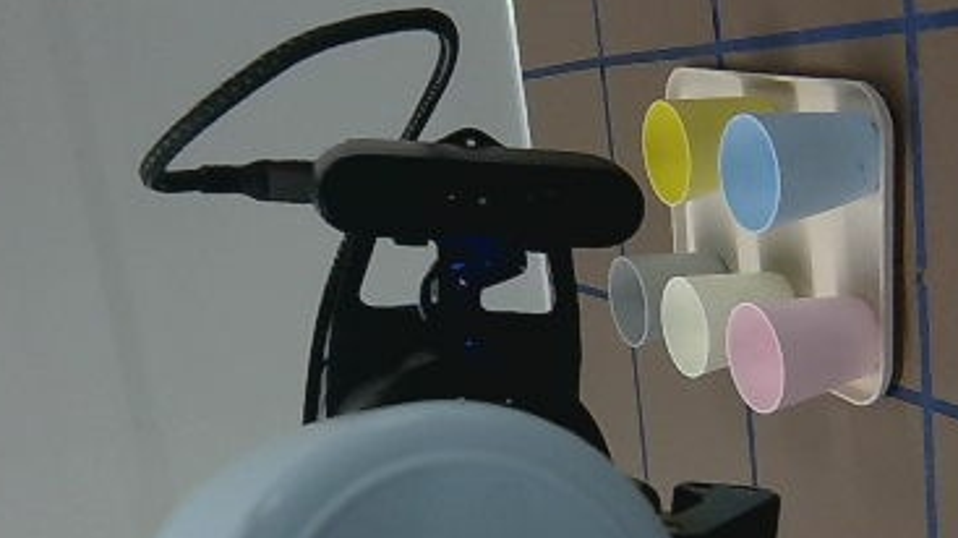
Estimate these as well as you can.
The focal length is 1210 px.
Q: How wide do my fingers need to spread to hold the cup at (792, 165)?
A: 6.5 cm
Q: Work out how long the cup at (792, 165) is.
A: 10.0 cm
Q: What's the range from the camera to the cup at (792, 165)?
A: 74.4 cm
